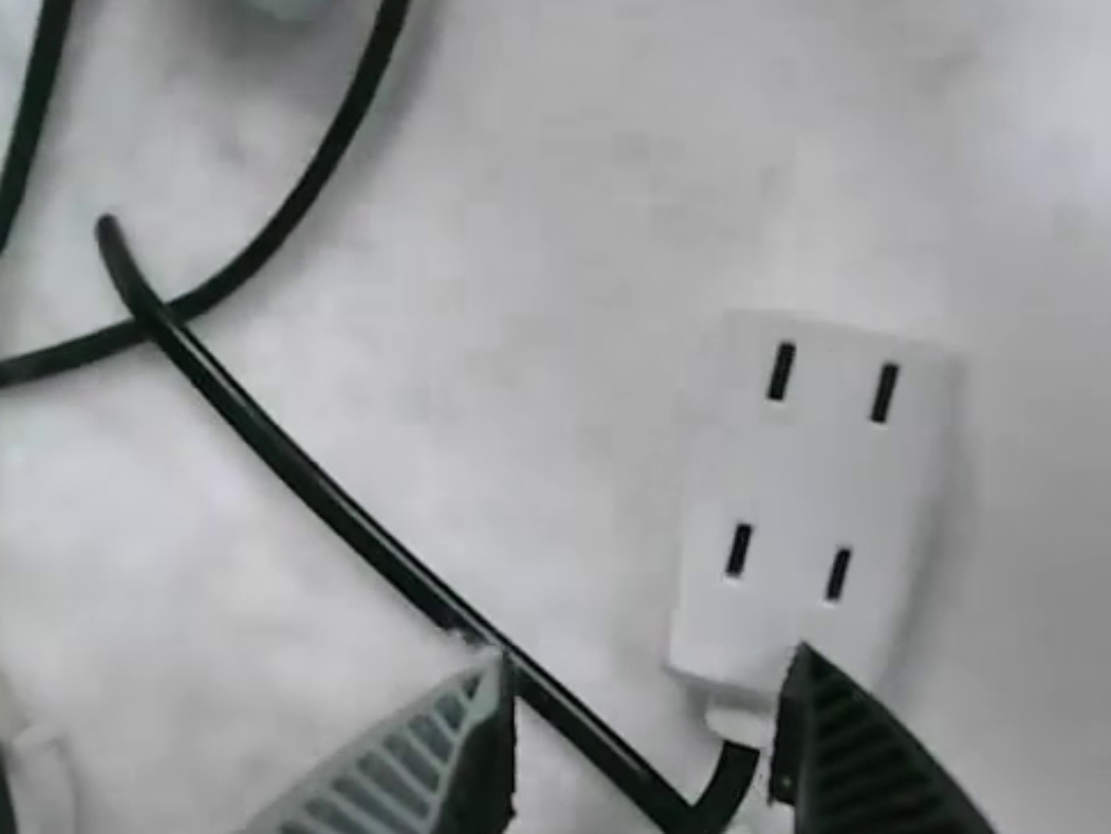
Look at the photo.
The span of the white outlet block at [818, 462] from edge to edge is 3.1cm.
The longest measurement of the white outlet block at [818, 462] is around 5.1cm.
